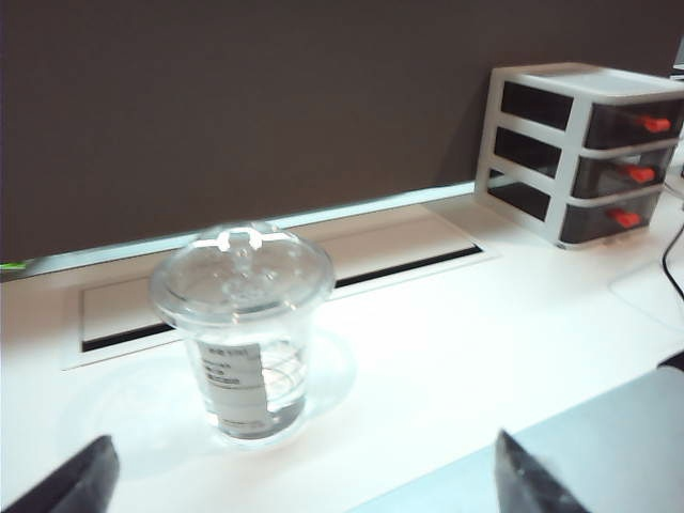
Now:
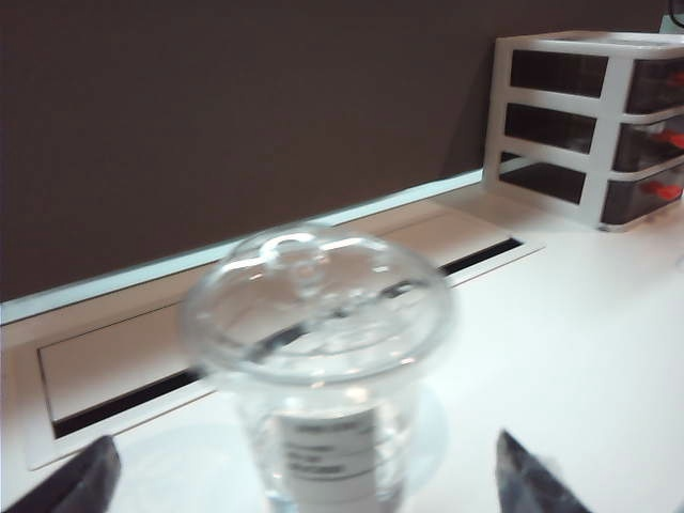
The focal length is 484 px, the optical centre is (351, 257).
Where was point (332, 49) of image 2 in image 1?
[335, 74]
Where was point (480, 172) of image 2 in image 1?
[472, 184]
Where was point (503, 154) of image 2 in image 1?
[492, 171]
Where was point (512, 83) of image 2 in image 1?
[502, 109]
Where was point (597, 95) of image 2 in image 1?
[563, 129]
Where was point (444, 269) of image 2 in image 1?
[404, 266]
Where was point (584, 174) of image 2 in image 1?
[549, 196]
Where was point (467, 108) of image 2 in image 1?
[461, 127]
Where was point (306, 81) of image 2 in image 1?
[310, 99]
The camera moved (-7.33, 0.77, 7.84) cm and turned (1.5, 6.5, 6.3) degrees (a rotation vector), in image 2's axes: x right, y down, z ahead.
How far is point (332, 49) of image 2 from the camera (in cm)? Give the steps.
Same point in image 1: (335, 74)
Lens distortion: small
With the camera's turn undone = (335, 74) rotated by (-1.5, -6.5, -6.3) degrees = (261, 92)
Parallax in x = 261 - 332 = -71 px
Pixels from centre = 261 - 351 = -90 px
Depth = (focal length * move right - pixels from centre * move ahead) / parallax = (484 * (-7.33) - (-90) * 7.84) / (-71) = (-3547.72 - (-705.6)) / (-71) = -2842.12 / (-71) = 40.0 cm
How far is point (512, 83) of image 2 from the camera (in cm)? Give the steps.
Same point in image 1: (502, 109)
Lens distortion: small
With the camera's turn undone = (502, 109) rotated by (-1.5, -6.5, -6.3) degrees = (427, 114)
Parallax in x = 427 - 512 = -85 px
Pixels from centre = 427 - 351 = 76 px
Depth = (focal length * move right - pixels from centre * move ahead) / parallax = (484 * (-7.33) - 76 * 7.84) / (-85) = (-3547.72 - 595.84) / (-85) = -4143.56 / (-85) = 48.7 cm
